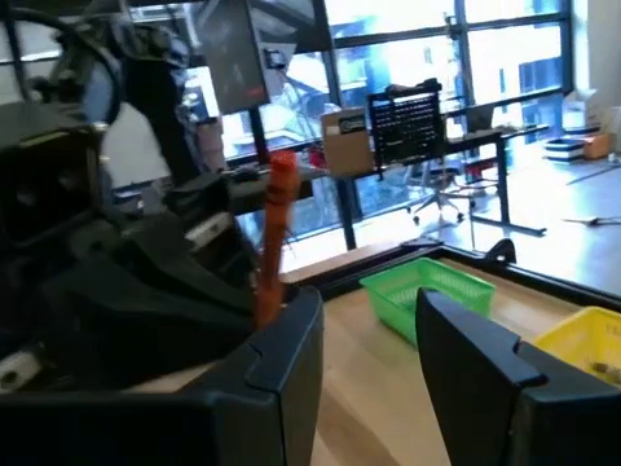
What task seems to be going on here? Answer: A robot handling an orange stick-like object
From where the camera sits, does the spot at column 272, row 233 lie nearer than point column 439, row 390? Answer: no
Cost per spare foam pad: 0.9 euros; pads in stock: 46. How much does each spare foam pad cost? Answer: Each spare foam pad costs 0.9 euros.
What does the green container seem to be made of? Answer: Plastic
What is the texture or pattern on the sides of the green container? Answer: It has a grid-like pattern of small openings.
How much more depth does point column 612, row 49 have than point column 600, row 304 (cm)? Number only. Answer: 396.0
